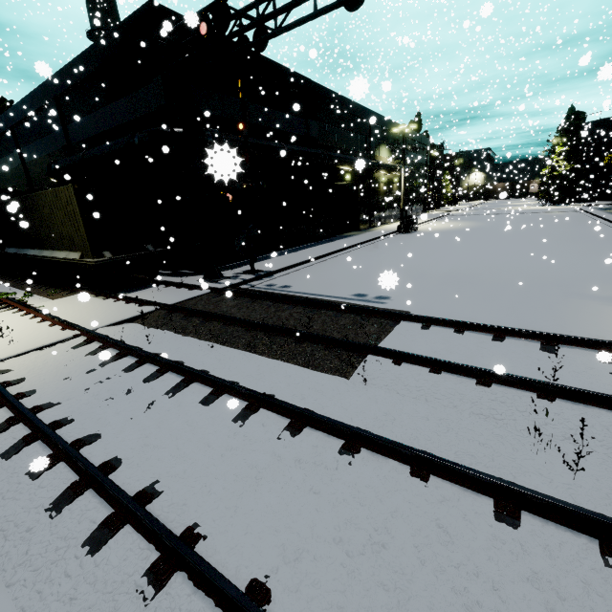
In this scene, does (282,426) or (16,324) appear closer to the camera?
(282,426)

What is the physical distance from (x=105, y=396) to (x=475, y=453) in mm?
5882

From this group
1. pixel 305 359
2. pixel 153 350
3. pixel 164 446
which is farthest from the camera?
pixel 153 350

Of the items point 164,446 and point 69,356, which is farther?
point 69,356

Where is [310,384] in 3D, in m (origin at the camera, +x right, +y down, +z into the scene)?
(0.08, 1.39, 5.38)

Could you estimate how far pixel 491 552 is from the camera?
2672 mm

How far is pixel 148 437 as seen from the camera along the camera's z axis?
4.35 meters

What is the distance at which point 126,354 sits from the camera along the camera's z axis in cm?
689

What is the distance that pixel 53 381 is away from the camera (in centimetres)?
604

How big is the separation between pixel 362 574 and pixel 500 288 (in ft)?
34.0

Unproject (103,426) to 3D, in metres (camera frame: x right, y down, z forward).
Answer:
(-3.05, 1.83, 4.62)

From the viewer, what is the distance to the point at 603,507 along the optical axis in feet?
9.70

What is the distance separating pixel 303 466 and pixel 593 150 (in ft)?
225

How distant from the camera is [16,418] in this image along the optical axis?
4.84 meters

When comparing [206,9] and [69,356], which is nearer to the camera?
[69,356]

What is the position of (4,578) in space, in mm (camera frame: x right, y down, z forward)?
(-2806, 2530, 2846)

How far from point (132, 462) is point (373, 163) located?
97.7 feet

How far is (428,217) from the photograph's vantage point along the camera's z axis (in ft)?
136

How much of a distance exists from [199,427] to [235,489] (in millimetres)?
1313

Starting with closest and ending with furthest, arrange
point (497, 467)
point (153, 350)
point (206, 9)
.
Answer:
point (497, 467)
point (153, 350)
point (206, 9)

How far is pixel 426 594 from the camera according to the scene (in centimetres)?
243

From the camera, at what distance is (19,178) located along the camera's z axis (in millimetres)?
25906

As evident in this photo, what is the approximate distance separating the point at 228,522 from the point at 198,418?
1.89 metres
